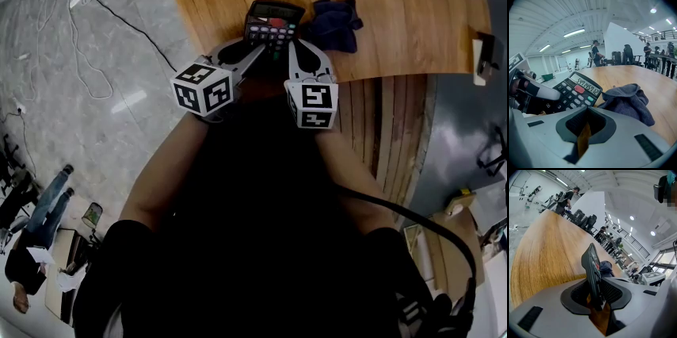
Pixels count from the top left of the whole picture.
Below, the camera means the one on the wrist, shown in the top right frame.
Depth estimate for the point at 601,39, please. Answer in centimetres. 341.1
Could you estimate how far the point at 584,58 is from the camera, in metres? 5.035
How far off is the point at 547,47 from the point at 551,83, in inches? 122.1
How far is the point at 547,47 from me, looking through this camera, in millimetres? 2493
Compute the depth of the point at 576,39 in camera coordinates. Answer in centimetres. 295.4
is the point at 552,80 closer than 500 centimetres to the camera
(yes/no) yes
